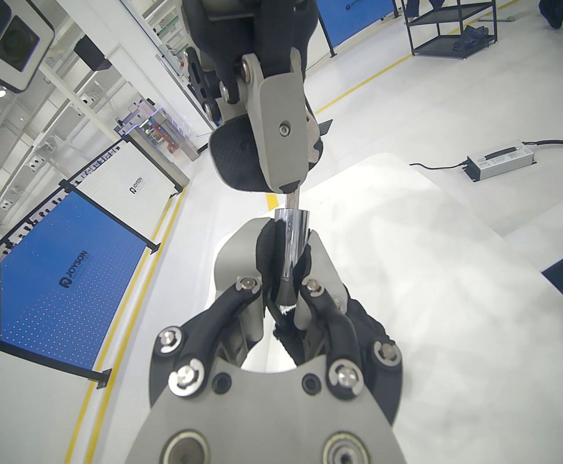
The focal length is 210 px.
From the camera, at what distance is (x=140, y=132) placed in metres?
3.33

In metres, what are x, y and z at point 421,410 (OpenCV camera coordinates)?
(0.185, 0.213, 0.236)

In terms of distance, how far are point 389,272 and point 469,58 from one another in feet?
8.86

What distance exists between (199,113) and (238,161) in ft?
16.92

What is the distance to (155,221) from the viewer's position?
9.868ft

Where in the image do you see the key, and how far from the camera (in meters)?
[292, 201], 0.112 meters

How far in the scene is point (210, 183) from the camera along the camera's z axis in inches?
125.18

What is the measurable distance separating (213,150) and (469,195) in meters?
1.36

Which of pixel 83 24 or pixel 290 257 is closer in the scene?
pixel 290 257

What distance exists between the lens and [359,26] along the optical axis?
3.81 m

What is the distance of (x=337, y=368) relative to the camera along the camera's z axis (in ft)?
0.20

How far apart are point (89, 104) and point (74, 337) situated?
5248 mm

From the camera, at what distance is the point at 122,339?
1812 millimetres

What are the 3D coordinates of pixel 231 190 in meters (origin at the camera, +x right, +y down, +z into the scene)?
(-0.469, -0.562, 2.591)

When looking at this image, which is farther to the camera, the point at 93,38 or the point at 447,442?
the point at 93,38

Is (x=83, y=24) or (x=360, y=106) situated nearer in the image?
(x=360, y=106)

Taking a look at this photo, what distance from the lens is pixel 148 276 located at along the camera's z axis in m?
2.32

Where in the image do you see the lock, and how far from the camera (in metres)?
(292, 235), 0.106 metres

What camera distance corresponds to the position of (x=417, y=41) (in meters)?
2.44
